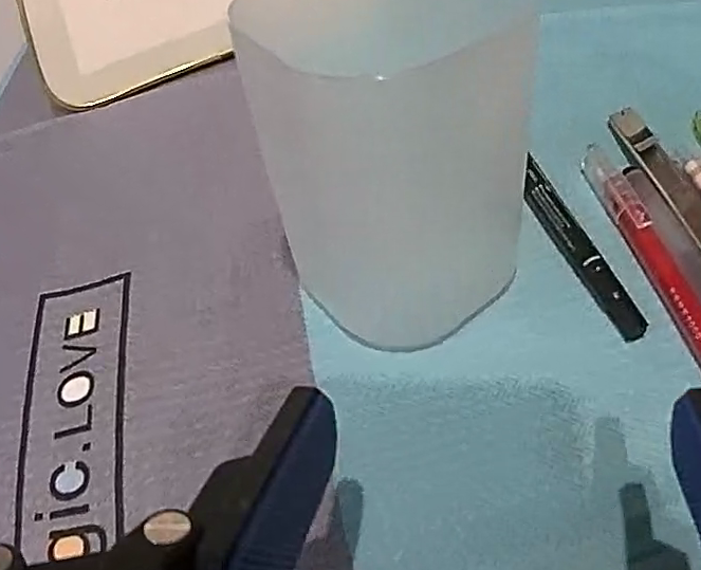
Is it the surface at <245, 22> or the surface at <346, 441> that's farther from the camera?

surface at <346, 441>

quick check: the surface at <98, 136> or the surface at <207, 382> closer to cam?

surface at <207, 382>

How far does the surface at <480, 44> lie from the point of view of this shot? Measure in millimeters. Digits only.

126

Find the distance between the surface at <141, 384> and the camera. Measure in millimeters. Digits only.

199

